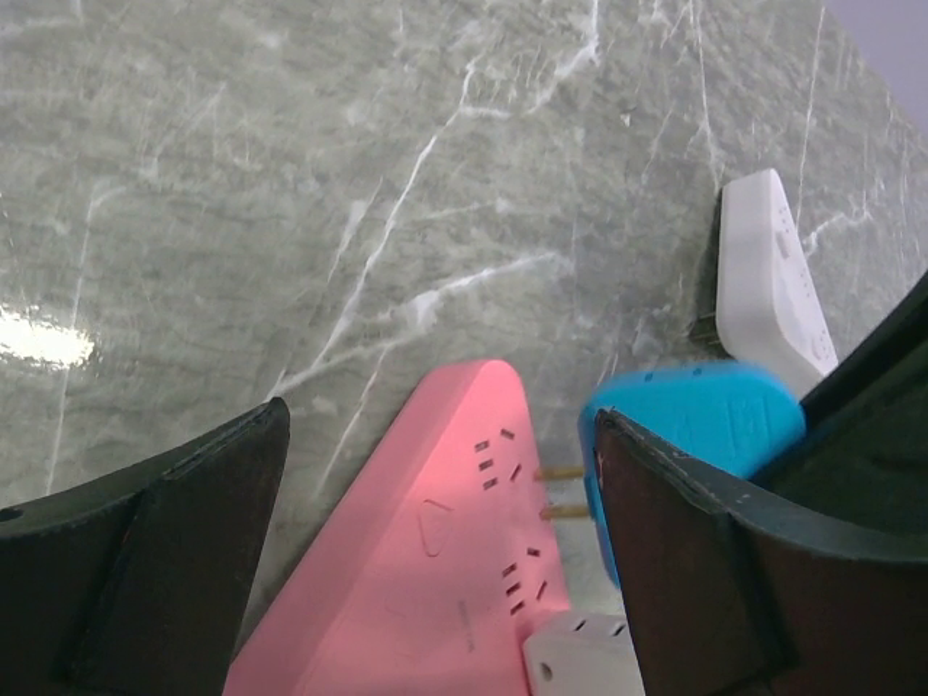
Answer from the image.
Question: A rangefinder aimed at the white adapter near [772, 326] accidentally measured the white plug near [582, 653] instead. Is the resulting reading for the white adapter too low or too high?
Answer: too low

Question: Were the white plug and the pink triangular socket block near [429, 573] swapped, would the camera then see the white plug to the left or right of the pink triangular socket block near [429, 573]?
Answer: left

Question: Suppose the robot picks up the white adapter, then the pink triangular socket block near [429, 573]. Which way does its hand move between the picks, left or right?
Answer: left

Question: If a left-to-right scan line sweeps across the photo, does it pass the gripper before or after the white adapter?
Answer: before

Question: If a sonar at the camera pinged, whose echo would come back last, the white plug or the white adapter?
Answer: the white adapter

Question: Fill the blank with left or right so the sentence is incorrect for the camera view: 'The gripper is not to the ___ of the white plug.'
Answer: left

